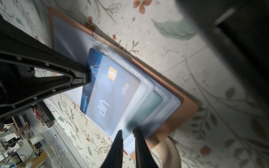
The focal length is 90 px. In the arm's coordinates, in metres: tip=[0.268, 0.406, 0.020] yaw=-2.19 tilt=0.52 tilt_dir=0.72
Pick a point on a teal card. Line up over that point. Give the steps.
Teal card: at (146, 104)
Spot straight below the gripper: (131, 134)
Error right in the picture ≈ 0.013 m
Error up in the picture ≈ 0.036 m
Picture right, in the arm's axes = (cos(yaw), sin(yaw)) = (cos(-2.19), sin(-2.19)) = (-0.580, -0.814)
Picture up, in the arm's axes = (-sin(yaw), cos(yaw)) = (0.814, -0.580)
Move = error right × picture right + error up × picture up = 0.013 × (-0.580, -0.814) + 0.036 × (0.814, -0.580) = (0.022, -0.031) m
Target = tip + move = (0.268, 0.406) + (0.022, -0.031) = (0.290, 0.375) m
Length of the move = √(0.022² + (-0.031)²) = 0.038 m
Lined up before moving (within 0.02 m)? 0.038 ≥ 0.02, so no
